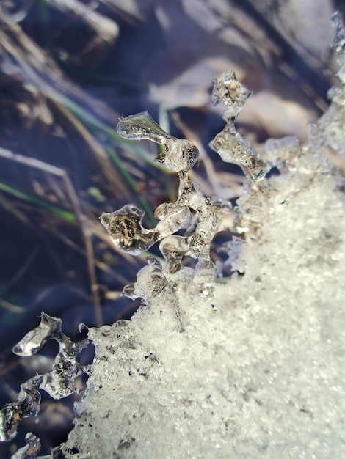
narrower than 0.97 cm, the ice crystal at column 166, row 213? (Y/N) N.
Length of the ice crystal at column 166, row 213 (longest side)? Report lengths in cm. 3.3 cm.
